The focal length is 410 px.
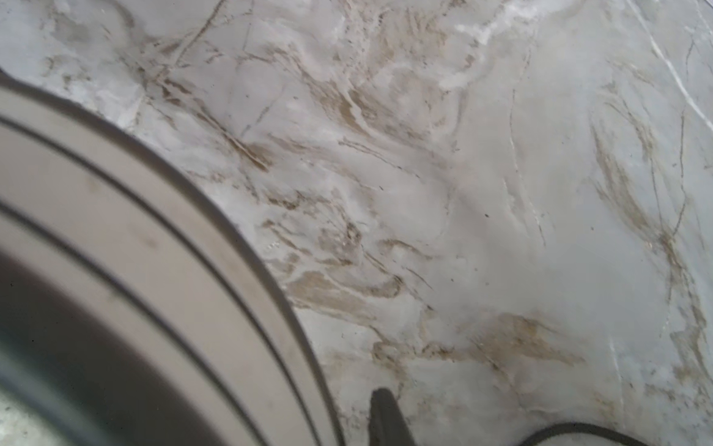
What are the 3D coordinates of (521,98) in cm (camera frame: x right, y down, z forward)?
(11.3, -8.2, 28.5)

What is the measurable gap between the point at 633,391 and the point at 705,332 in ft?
0.22

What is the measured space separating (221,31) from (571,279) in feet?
0.85

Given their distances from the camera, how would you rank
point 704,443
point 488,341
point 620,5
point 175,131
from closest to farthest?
point 175,131, point 488,341, point 704,443, point 620,5

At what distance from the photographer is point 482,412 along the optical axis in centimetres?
24.0

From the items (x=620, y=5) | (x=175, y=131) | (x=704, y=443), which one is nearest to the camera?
(x=175, y=131)

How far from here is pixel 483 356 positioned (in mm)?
246

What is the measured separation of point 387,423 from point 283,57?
217mm

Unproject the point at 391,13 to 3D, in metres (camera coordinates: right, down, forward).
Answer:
(0.023, -0.136, 0.273)

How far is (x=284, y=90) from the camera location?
0.803ft

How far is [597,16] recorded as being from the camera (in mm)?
316

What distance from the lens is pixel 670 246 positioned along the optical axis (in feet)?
0.95

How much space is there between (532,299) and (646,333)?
0.253 ft

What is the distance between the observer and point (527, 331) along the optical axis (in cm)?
25.5

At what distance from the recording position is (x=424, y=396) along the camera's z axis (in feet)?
0.77

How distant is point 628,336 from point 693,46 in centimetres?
23.1

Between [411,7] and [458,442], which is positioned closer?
[458,442]

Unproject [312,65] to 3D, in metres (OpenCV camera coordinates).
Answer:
(-0.028, -0.094, 0.252)

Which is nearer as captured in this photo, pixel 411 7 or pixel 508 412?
pixel 508 412

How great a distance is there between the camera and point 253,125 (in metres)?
0.24

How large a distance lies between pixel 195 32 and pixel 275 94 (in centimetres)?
6.2

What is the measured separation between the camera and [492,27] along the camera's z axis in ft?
0.95

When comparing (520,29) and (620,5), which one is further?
(620,5)
